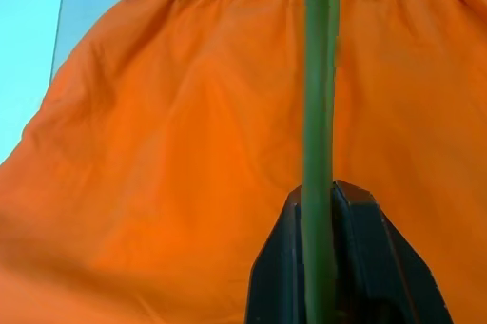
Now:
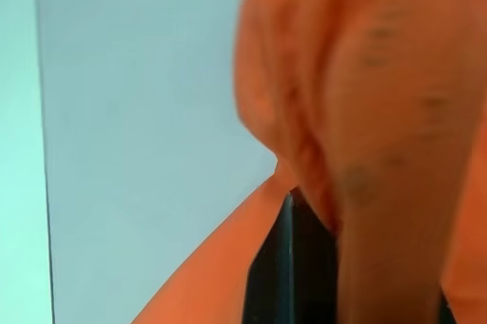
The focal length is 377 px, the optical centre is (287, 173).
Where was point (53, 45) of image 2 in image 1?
out of view
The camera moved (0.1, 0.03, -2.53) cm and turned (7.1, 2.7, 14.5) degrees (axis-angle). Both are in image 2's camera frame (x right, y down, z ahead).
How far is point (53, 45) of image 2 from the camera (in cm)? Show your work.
In image 1: out of view, so can't triangulate
Depth ~ 40.3 cm
